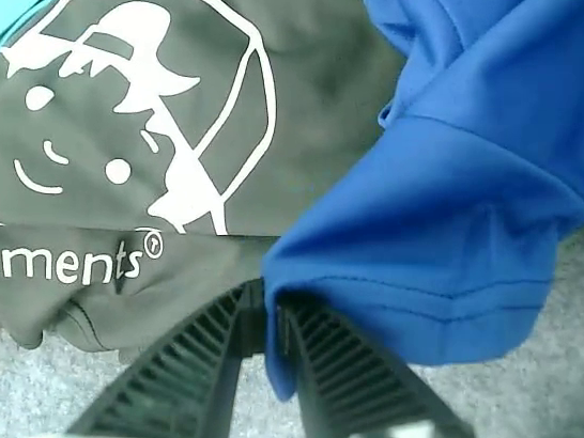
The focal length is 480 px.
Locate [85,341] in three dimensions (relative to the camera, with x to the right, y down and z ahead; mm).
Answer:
(-98, 58, 230)

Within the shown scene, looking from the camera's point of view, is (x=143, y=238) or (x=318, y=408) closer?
(x=318, y=408)

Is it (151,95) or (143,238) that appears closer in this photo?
(151,95)

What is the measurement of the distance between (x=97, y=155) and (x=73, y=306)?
0.290 feet

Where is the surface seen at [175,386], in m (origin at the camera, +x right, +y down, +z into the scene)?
(-0.022, 0.031, 0.091)

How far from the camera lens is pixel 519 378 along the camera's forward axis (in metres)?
0.184

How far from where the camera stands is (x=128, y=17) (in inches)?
7.02

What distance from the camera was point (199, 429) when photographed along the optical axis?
3.21 inches

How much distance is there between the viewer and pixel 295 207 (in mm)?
177

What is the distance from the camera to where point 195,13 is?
175 millimetres

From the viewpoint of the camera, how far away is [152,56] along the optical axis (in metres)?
0.174

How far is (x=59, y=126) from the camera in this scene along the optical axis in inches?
7.03

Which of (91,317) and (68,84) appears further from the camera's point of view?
(91,317)

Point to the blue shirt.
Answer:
[470, 168]

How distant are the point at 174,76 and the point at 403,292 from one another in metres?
0.112

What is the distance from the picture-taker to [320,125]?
0.172 meters

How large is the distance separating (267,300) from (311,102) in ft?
0.263

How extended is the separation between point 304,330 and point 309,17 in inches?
4.55
